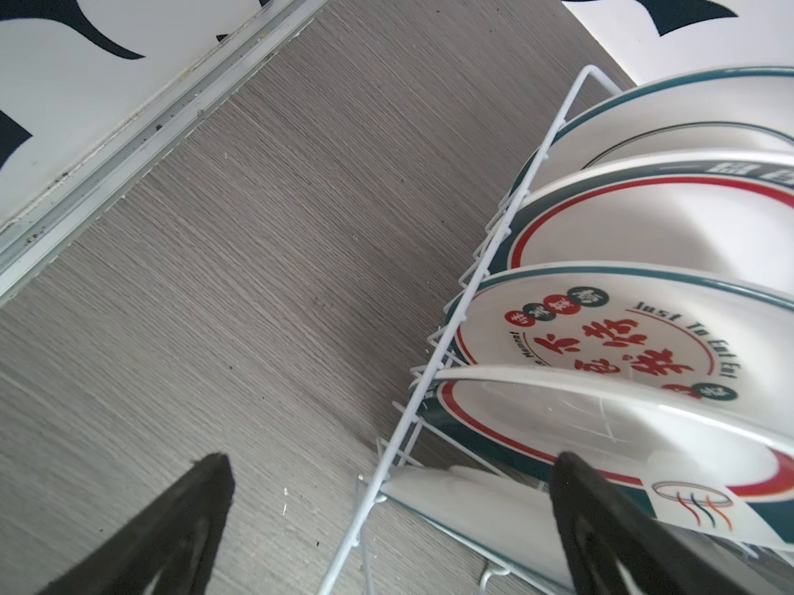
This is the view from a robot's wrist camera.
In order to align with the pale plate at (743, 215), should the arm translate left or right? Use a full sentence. Aligning the TCP with the pale plate at (743, 215) requires a shift to the right.
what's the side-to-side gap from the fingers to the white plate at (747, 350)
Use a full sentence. Relative to the jaws, the side-to-side position of the white plate at (747, 350) is 14.6 cm right.
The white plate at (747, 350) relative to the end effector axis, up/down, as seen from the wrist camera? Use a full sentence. In the gripper frame, the vertical correction needed to align with the white plate at (747, 350) is 0.6 cm up.
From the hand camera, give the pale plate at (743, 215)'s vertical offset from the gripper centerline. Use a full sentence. In the wrist camera image, the vertical offset of the pale plate at (743, 215) from the gripper's pointing line is 4.9 cm up.
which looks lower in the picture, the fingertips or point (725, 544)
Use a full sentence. Point (725, 544) is lower in the picture.
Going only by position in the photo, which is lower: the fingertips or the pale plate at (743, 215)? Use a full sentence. The fingertips are lower in the photo.
